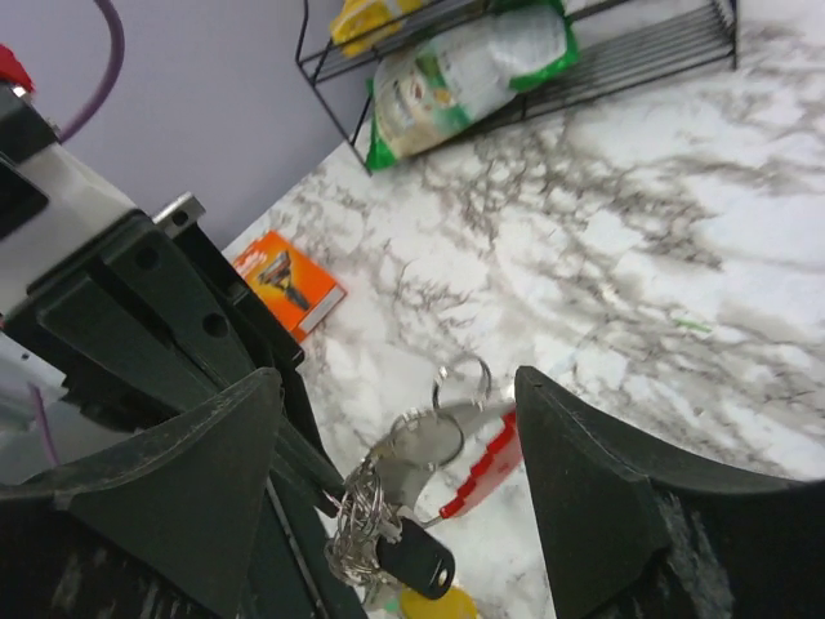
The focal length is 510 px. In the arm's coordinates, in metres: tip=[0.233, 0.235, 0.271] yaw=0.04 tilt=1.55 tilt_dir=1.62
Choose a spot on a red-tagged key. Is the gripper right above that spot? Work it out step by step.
Red-tagged key: pixel (499, 461)
Where the gripper would land: (462, 448)
Gap right in the picture: about 0.004 m
Gap up in the picture: about 0.007 m, ignoring height (the point only appears below the landing spot because of the viewpoint)
Picture right, in the arm's axes = (cos(yaw), sin(yaw)) = (cos(0.04), sin(0.04)) = (0.999, 0.040)
Picture up, in the arm's axes = (-sin(yaw), cos(yaw)) = (-0.040, 0.999)
Move = gap right * picture right + gap up * picture up = 0.004 * (0.999, 0.040) + 0.007 * (-0.040, 0.999) = (0.004, 0.007) m
Target = tip + move = (0.233, 0.235) + (0.004, 0.007) = (0.237, 0.242) m
Length of the move = sqrt(0.004^2 + 0.007^2) = 0.008 m
Lined up (within 0.02 m)? 0.008 < 0.02, so yes
